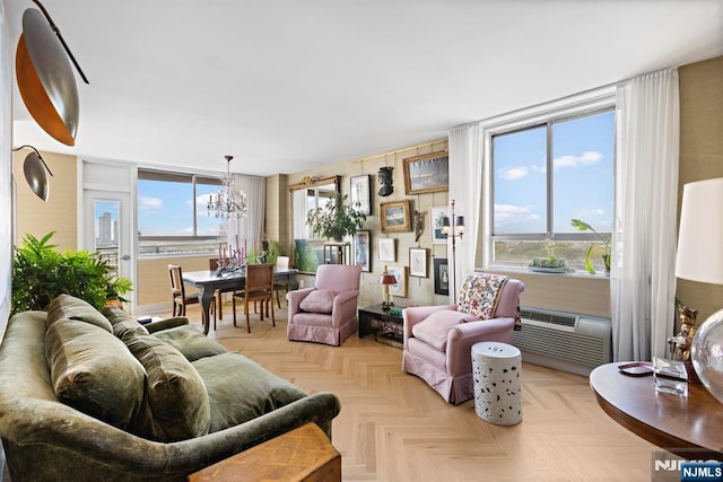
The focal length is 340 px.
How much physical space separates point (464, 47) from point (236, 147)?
10.7 feet

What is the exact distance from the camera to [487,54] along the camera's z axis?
2236mm

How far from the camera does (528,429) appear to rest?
2.20 metres

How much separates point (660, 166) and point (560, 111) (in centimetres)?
103

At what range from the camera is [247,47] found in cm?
213

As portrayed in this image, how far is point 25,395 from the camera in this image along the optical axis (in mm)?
873

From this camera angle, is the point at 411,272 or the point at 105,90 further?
the point at 411,272

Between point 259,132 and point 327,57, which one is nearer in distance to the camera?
point 327,57

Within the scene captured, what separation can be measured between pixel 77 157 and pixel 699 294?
7.01 m

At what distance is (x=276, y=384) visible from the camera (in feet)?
5.43

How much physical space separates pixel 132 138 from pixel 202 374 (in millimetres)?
3447

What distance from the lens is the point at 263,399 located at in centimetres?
153

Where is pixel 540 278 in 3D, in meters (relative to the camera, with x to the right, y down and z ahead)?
(1.76, 0.37, 3.31)

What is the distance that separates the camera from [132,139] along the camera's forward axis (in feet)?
13.2

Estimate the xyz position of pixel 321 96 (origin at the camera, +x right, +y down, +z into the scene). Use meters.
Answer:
(-0.34, -1.23, 2.87)

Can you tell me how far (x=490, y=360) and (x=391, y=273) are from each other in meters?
2.44

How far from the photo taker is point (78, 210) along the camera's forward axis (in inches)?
188

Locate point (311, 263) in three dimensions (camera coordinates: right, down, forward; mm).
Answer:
(-879, 395, 5879)

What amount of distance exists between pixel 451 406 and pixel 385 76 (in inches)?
99.1

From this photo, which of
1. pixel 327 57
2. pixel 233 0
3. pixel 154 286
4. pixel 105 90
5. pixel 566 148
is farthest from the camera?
pixel 154 286

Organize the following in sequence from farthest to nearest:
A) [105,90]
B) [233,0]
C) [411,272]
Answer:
[411,272]
[105,90]
[233,0]

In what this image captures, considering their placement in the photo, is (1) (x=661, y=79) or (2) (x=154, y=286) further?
(2) (x=154, y=286)

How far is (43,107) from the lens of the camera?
750mm
